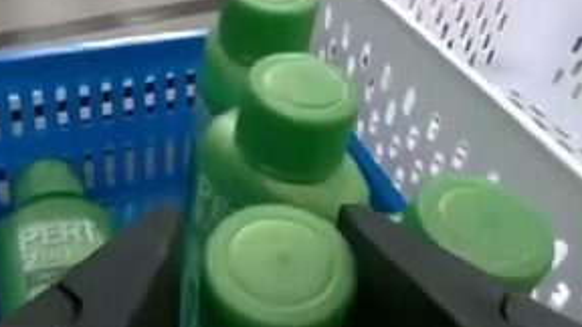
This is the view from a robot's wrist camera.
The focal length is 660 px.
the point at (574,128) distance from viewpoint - 29.5 cm
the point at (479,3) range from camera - 28.1 cm
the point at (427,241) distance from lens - 9.3 cm
